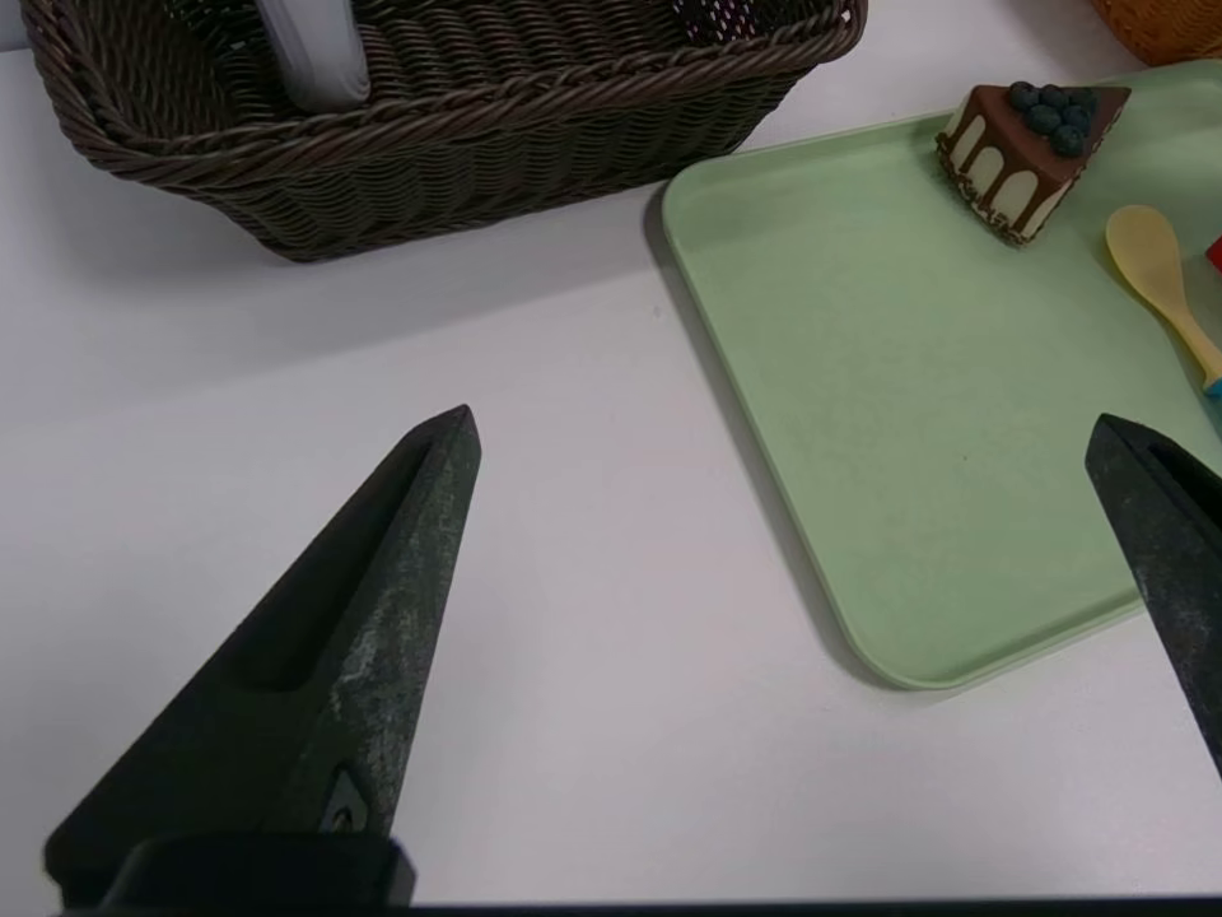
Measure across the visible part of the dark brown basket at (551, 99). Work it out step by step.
Actual size ≈ 26.4 cm
Edges: (64, 130), (751, 130)
Apparent size = 751 - 64 = 687 px
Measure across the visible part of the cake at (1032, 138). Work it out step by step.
Actual size ≈ 6.6 cm
Edges: (970, 93), (1080, 174)
Apparent size = sqrt((1080 - 970)^2 + (174 - 93)^2) = 137 px
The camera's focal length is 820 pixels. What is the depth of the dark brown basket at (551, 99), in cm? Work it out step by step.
Depth = focal length * actual size / apparent size = 820 * 26.4 / 687 = 31.5 cm
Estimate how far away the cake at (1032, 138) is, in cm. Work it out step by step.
Depth = focal length * actual size / apparent size = 820 * 6.6 / 137 = 39.5 cm
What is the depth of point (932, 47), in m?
0.478
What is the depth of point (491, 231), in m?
0.384
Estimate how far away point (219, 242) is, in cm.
36.3
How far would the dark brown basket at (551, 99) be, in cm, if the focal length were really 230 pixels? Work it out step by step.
Depth = focal length * actual size / apparent size = 230 * 26.4 / 687 = 8.8 cm
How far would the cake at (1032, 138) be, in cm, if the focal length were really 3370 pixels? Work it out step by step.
Depth = focal length * actual size / apparent size = 3370 * 6.6 / 137 = 162.4 cm
